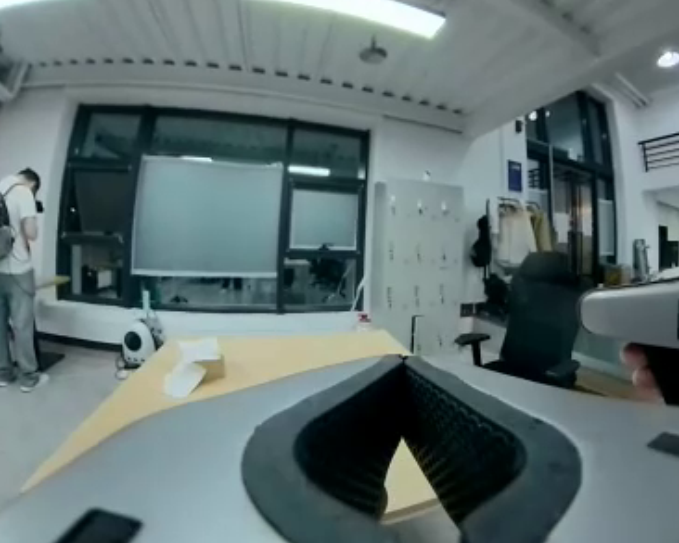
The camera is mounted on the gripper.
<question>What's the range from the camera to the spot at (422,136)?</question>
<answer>3.01 meters, roughly.</answer>
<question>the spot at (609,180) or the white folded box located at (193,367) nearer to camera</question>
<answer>The closer one is the white folded box located at (193,367).</answer>
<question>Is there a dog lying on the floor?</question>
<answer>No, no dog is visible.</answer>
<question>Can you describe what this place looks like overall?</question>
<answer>It is a bright indoor workspace with white walls, dark-framed windows and a corrugated ceiling. A light wooden table sits behind the gripper in the foreground, with a black office chair and a rack of clothes to the right. A person wearing a backpack stands at the far left.</answer>
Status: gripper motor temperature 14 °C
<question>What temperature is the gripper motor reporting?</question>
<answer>The gripper motor is reporting 14 °C.</answer>
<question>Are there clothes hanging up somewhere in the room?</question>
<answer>Yes, on a rack at the right.</answer>
